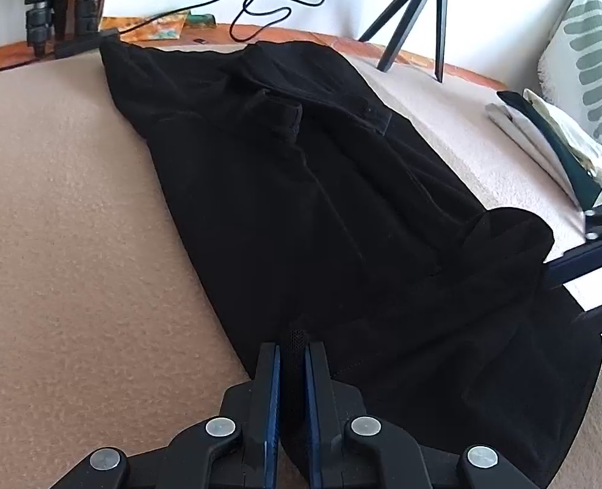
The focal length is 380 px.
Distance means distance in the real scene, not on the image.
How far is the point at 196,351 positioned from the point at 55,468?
74 millimetres

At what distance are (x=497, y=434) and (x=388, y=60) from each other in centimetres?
43.6

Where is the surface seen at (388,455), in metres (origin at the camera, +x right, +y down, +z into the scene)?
(0.018, 0.043, 0.067)

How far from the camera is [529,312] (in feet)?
0.673

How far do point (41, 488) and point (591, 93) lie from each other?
1061 mm

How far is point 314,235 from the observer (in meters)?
0.190

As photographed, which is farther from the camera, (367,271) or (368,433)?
(367,271)

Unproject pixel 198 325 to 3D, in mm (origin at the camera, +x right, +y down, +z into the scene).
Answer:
(-42, 33, 149)

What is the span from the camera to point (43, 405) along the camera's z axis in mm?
105

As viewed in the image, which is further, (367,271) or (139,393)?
(367,271)

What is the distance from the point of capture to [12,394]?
4.04 inches

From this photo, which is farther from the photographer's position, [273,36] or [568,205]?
[273,36]

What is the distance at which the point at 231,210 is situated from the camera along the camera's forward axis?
0.616 ft

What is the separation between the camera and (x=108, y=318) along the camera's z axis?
0.454ft

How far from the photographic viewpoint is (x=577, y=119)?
0.684 m

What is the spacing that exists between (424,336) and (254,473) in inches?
4.87

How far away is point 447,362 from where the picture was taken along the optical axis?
0.538ft
